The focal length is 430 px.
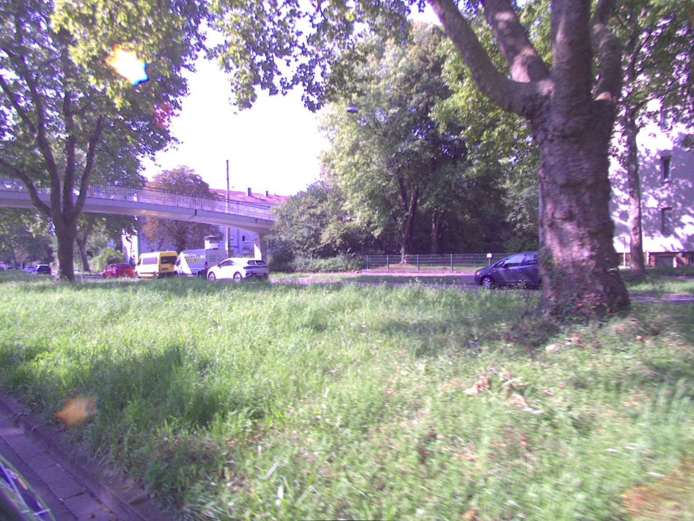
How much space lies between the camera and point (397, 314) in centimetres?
689

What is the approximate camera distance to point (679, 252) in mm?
23387

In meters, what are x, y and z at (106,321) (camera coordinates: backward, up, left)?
(-7.56, -1.04, 4.19)

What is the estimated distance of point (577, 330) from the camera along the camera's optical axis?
4.63 meters

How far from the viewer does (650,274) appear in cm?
1666

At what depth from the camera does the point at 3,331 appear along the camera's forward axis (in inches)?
283

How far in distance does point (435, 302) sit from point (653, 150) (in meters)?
23.5

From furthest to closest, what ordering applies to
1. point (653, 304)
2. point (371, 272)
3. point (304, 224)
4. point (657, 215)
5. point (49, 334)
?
point (304, 224)
point (371, 272)
point (657, 215)
point (49, 334)
point (653, 304)

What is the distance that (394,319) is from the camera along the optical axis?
6.54m

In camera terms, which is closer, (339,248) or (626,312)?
(626,312)

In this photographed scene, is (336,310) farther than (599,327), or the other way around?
(336,310)

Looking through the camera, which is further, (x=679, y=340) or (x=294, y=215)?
(x=294, y=215)

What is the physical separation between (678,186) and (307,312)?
81.7 ft

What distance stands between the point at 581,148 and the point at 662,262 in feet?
81.1

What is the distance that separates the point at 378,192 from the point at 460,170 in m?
8.94

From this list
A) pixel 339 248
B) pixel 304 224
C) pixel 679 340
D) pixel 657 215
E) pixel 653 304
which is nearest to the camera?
pixel 679 340

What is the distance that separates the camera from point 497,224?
1876 inches

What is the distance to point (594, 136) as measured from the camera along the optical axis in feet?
15.3

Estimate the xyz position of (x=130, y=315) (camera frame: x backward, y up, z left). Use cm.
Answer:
(-786, -97, 391)

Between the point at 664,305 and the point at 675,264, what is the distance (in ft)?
79.5

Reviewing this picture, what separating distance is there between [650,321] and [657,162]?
81.6 ft

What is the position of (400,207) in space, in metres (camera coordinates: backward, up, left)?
(-32.30, 3.87, -4.01)

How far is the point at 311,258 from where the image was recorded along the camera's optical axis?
121 feet
